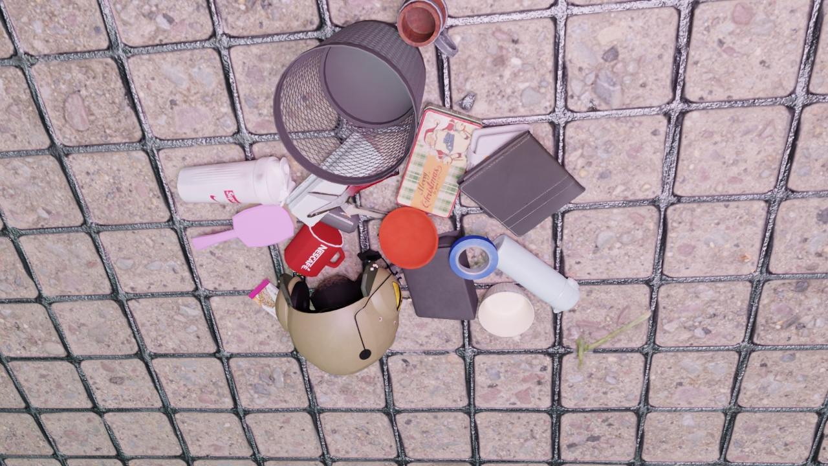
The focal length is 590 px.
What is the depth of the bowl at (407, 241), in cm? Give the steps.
Edge pixels: (407, 206), (407, 269)
Actual size parallel to the image plane ~ 12.3 cm
Apparent size = 269 - 206 = 63 px
Depth = focal length * actual size / apparent size = 590 * 12.3 / 63 = 115.2 cm
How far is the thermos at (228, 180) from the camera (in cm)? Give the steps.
Edge pixels: (177, 179), (294, 183)
Actual size parallel to the image plane ~ 23.1 cm
Apparent size = sqrt((294 - 177)**2 + (183 - 179)**2) = 117 px
Depth = focal length * actual size / apparent size = 590 * 23.1 / 117 = 116.5 cm
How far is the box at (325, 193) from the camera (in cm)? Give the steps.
Edge pixels: (340, 146), (380, 218)
Actual size parallel to the image plane ~ 15.6 cm
Apparent size = sqrt((380 - 340)**2 + (218 - 146)**2) = 82 px
Depth = focal length * actual size / apparent size = 590 * 15.6 / 82 = 112.2 cm
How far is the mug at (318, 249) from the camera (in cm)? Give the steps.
Edge pixels: (283, 254), (345, 254)
Actual size parallel to the image plane ~ 12.6 cm
Apparent size = 345 - 283 = 62 px
Depth = focal length * actual size / apparent size = 590 * 12.6 / 62 = 119.9 cm
